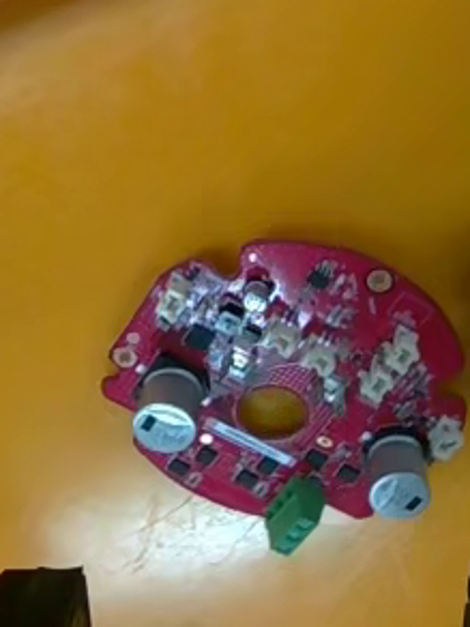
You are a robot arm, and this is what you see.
The spot at 310,325 or the spot at 76,499, which one's closer?
The spot at 310,325 is nearer.
Report the depth value at the spot at 159,74. Answer in metres.
It's 0.198 m away.
Quick one: depth of the spot at 400,299? Answer in metres.
Its depth is about 0.209 m.
Need depth of the spot at 438,572 from the camera. Answer in metres.
Roughly 0.267 m from the viewpoint.
Please give distance of the spot at 438,572 from the spot at 159,74. Answer in metres.
Best guess: 0.172 m.
Pick the nearer of the spot at 78,563 and the spot at 400,411.
That's the spot at 400,411.
Work out how far the spot at 400,299 is from the spot at 400,411. Answer in metres.
Just about 0.034 m.
